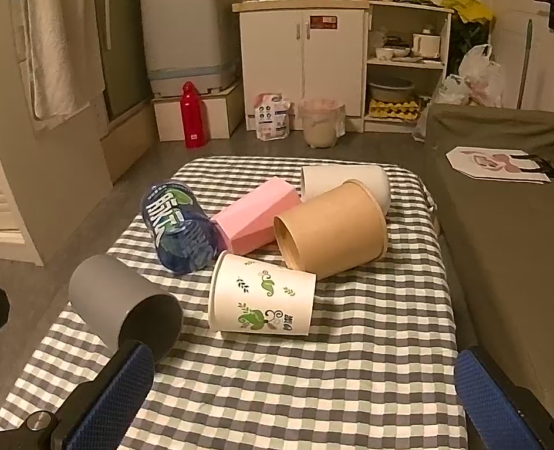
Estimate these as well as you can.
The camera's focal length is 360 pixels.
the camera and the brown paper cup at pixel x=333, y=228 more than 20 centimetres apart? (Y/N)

Y

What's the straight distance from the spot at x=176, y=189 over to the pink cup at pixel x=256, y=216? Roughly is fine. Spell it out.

ten centimetres

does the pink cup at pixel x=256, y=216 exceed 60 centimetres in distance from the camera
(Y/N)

N

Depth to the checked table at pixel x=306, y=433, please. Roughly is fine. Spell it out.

twenty-three centimetres

